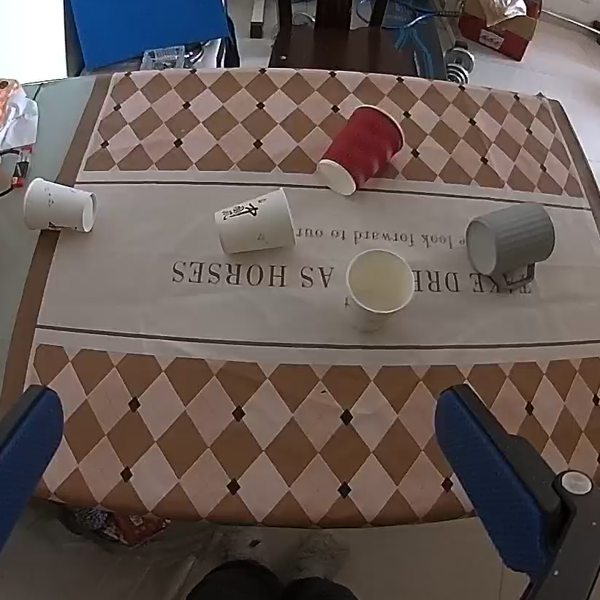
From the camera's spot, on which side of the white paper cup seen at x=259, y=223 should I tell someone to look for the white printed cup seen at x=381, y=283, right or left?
right
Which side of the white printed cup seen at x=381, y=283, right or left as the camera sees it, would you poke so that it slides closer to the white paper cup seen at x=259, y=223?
right
